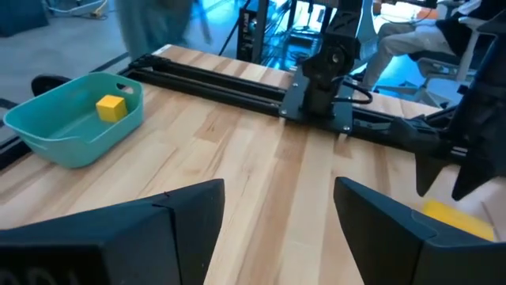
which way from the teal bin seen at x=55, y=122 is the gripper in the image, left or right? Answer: Right.
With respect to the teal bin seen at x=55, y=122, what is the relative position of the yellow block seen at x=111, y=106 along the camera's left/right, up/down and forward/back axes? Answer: Right by 7.0 cm, up by 2.6 cm, forward by 2.1 cm.
